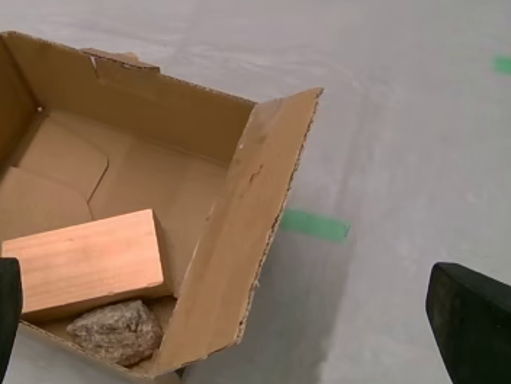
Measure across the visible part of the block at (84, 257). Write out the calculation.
Physical size ≈ 6.3 cm
Opposite edges: (77, 226), (95, 307)
Size in pixels = √((95 − 77)² + (307 − 226)²) = 83 px
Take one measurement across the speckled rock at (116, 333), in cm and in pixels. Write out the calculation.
Physical size ≈ 4.5 cm
Opposite edges: (103, 307), (131, 363)
Size in pixels = √((131 − 103)² + (363 − 307)²) = 63 px
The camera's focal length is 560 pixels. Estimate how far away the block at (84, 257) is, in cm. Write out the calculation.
Depth = focal length × physical size / size in pixels = 560 × 6.3 / 83 = 42.5 cm
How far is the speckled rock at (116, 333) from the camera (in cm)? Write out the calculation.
Depth = focal length × physical size / size in pixels = 560 × 4.5 / 63 = 40.0 cm
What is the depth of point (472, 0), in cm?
56.0
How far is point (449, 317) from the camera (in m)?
0.099
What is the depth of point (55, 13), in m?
0.616
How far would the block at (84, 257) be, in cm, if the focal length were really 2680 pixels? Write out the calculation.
Depth = focal length × physical size / size in pixels = 2680 × 6.3 / 83 = 203.4 cm
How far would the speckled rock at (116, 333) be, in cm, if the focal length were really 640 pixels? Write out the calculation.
Depth = focal length × physical size / size in pixels = 640 × 4.5 / 63 = 45.7 cm
